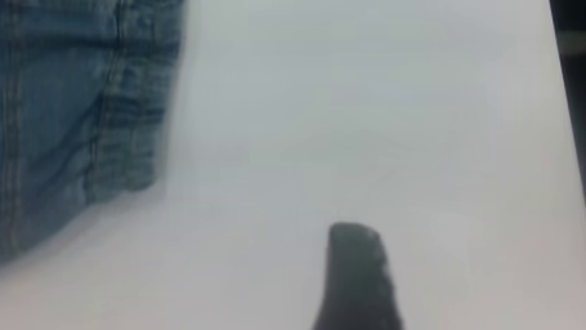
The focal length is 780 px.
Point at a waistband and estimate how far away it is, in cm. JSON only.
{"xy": [139, 49], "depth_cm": 52.6}
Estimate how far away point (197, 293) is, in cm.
46.1
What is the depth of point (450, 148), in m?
0.501
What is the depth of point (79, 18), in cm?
52.8
